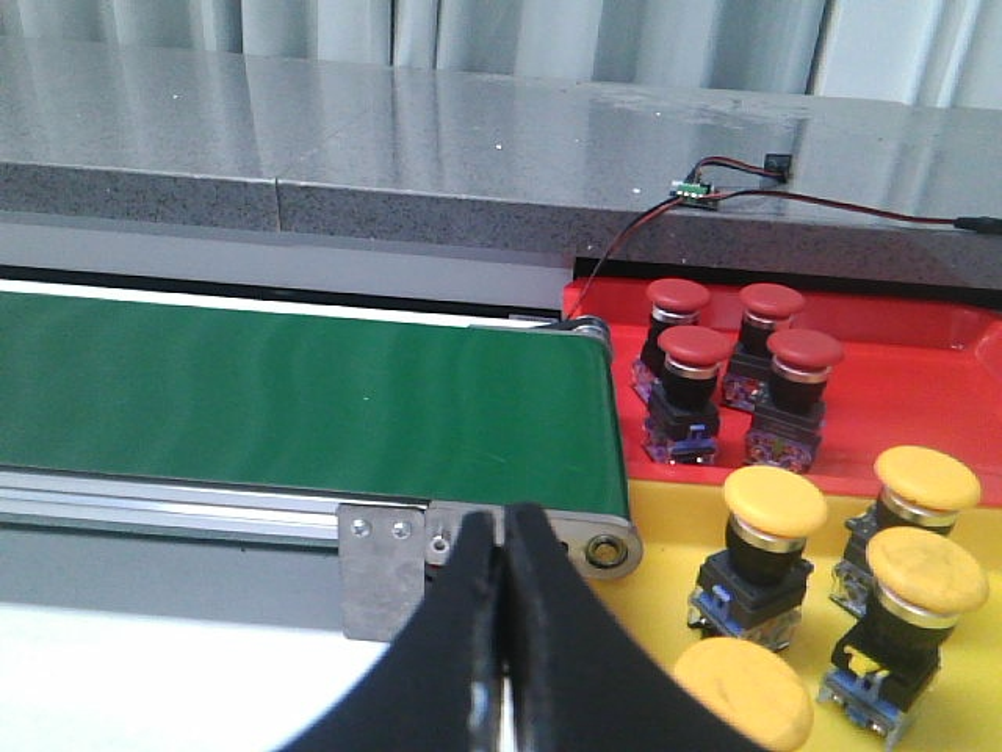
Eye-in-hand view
If the picture loses rows of pixels from its top, does the red button at (691, 345) outlast the yellow button at (774, 500)? Answer: no
Of the left or right border of the picture, which does the yellow tray at (680, 517) sit nearer to? Answer: right
